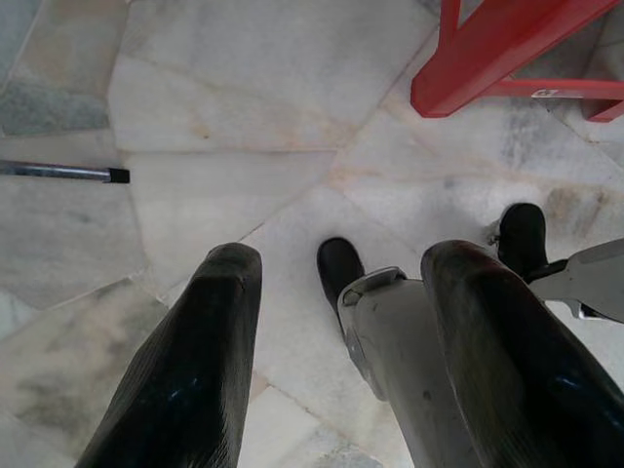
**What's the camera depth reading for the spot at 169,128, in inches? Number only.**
24.6

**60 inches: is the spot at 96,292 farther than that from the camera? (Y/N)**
N.

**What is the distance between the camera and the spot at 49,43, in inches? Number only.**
24.0

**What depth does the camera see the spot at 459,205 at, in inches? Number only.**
25.5

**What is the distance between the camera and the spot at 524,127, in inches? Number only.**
25.2

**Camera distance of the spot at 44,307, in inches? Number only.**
25.0

